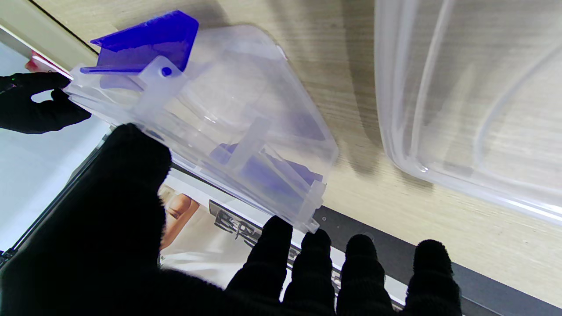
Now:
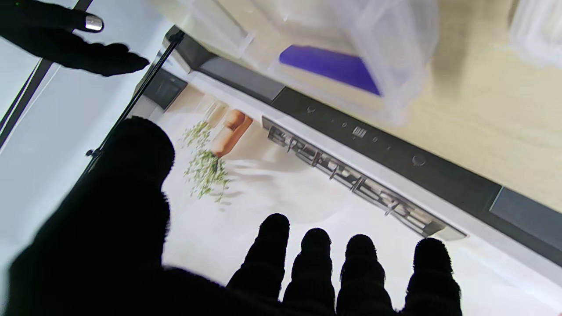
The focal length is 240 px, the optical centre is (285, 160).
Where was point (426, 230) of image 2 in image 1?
hidden
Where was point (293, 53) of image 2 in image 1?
[222, 151]
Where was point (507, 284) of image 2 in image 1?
out of view
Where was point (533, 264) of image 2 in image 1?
out of view
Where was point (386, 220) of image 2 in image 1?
hidden
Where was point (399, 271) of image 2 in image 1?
out of view
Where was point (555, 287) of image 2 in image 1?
out of view
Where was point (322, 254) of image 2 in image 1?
on the gripper
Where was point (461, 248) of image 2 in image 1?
out of view
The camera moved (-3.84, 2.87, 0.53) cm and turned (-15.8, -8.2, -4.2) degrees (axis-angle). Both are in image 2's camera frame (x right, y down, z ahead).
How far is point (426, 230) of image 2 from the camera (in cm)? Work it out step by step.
In image 1: hidden, so can't triangulate
Depth by eye ≈ 39.1 cm
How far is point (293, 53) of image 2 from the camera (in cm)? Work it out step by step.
In image 1: (222, 151)
Lens distortion: small
Without the rotation = (222, 151) rotated by (15.8, 8.2, 4.2) degrees = (259, 80)
Shift in x = 259 − 293 = -34 px
Pixels from centre = 259 − 285 = -26 px
Depth = (focal length × move right − pixels from centre × move ahead) / shift = (240 × (-3.84) − (-26) × 0.53) / (-34) = (-921.6 − (-13.78)) / (-34) = -907.82 / (-34) = 26.7 cm
